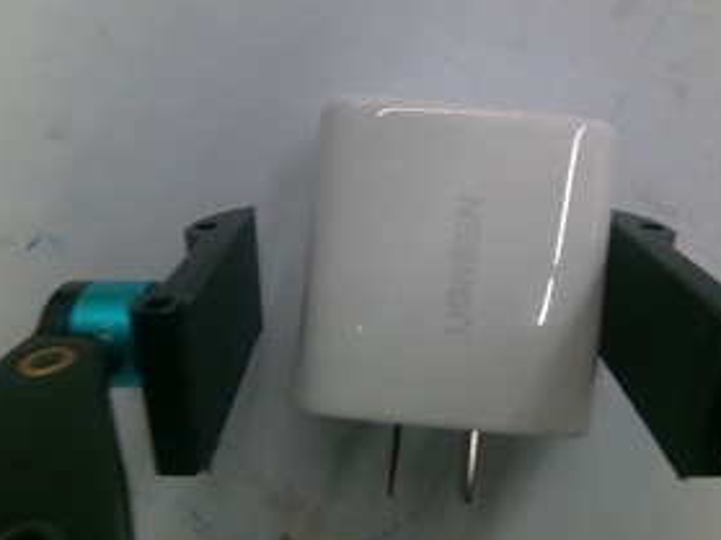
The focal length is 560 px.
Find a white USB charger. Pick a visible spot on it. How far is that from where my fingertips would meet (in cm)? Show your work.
Where the fingertips would meet: at (420, 280), depth ≈ 11.4 cm
White USB charger: at (466, 189), depth ≈ 8.2 cm
Ahead = object depth - fingertip depth = 8.2 - 11.4 = -3.2 cm
Right of the fingertips ≈ 0.4 cm
Down from the fingertips ≈ -1.5 cm
Total distance = sqrt(ahead^2 + right^2 + down^2) = sqrt((-3.2)^2 + 0.4^2 + (-1.5)^2) = 3.6 cm
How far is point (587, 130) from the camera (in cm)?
8.3
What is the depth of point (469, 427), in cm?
8.1
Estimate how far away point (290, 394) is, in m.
0.106
